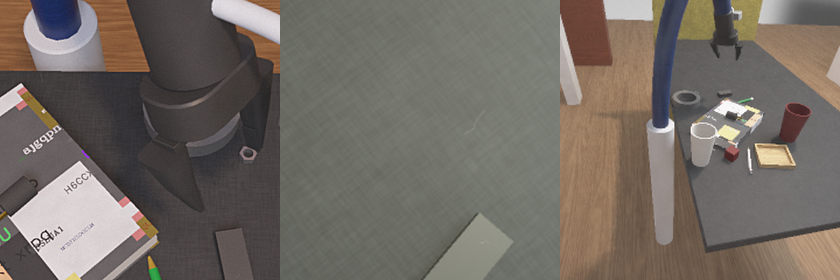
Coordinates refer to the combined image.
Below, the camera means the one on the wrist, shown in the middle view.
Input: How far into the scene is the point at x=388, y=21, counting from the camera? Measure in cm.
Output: 30.4
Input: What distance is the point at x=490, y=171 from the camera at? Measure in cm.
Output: 28.5
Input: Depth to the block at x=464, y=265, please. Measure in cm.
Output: 25.9
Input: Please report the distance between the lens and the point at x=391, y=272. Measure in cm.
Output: 27.5
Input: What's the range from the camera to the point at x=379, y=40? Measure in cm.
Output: 30.2
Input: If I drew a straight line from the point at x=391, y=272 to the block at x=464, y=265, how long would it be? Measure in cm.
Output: 4.6
